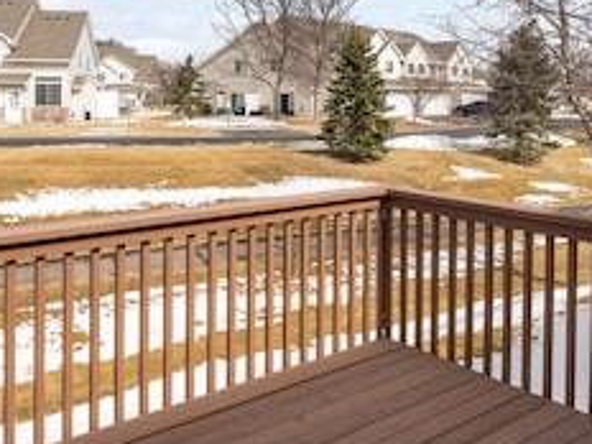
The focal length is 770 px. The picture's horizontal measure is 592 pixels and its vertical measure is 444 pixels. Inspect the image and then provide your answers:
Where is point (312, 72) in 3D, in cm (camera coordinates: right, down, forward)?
(105, -931, 4612)

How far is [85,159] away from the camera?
69.3 feet

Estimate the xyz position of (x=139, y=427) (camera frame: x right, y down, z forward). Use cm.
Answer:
(-68, 87, 358)

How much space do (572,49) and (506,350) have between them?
10374 millimetres

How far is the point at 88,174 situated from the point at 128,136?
9.84 metres

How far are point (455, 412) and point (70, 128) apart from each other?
98.5 ft

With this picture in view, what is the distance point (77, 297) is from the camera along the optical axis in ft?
34.9

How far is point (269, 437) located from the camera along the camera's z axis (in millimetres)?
3492

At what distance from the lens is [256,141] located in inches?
1124

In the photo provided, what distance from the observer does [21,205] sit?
1624 cm

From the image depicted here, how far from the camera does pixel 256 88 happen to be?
4925cm

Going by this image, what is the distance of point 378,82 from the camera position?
25.5 metres

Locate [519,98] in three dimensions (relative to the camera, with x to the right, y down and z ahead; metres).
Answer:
(7.60, -4.29, 25.55)

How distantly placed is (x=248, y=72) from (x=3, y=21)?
17.1 metres

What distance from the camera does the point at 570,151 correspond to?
2954 centimetres

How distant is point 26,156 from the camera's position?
2109 cm

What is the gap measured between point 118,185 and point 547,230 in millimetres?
15913

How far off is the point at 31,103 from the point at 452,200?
108 ft
